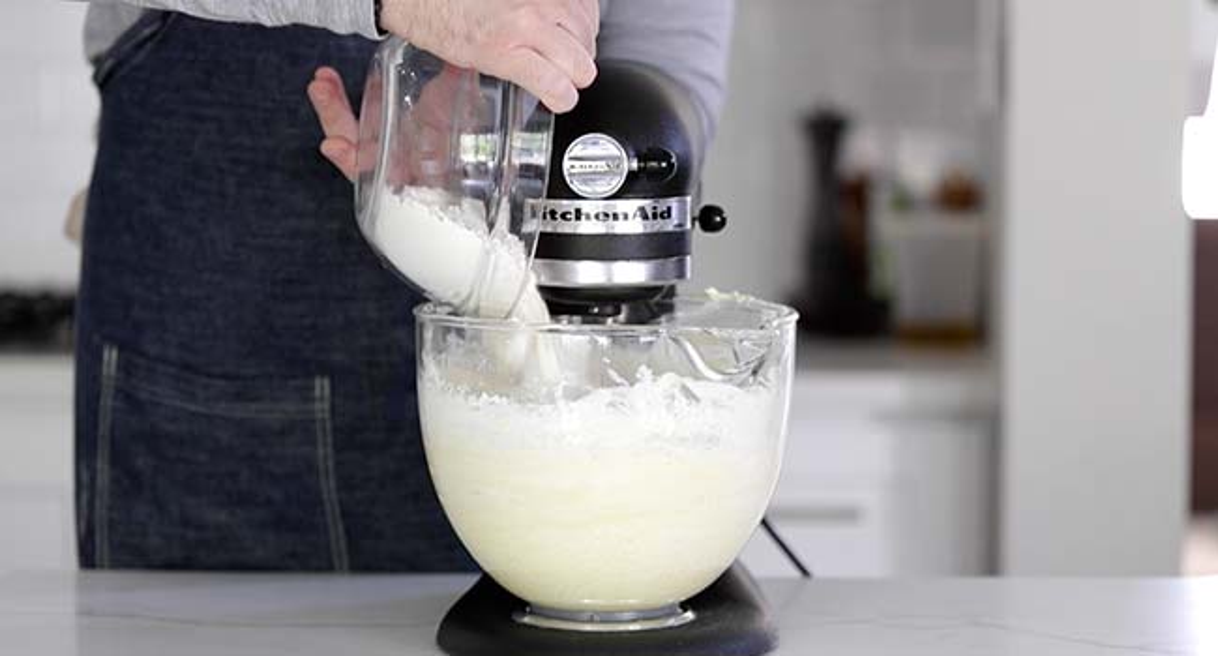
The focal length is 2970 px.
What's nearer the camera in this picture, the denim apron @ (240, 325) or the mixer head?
The mixer head
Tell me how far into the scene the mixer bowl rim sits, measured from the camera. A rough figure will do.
5 feet
